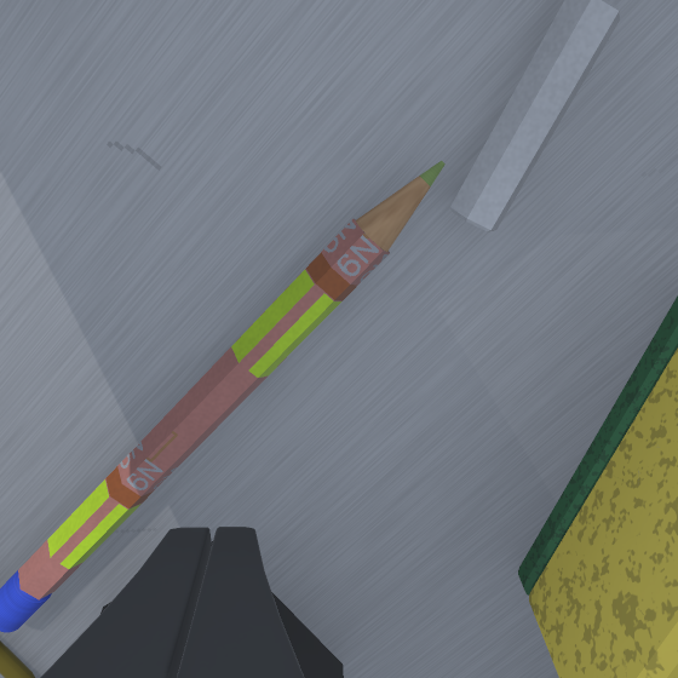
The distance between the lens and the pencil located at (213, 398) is 0.11 metres.
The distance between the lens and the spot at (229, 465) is 0.12 metres.
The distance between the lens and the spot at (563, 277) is 0.11 metres.
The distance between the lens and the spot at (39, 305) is 0.11 metres.
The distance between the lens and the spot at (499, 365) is 0.12 metres.
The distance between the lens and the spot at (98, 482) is 0.12 metres.
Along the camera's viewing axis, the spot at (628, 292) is 0.11 metres out.
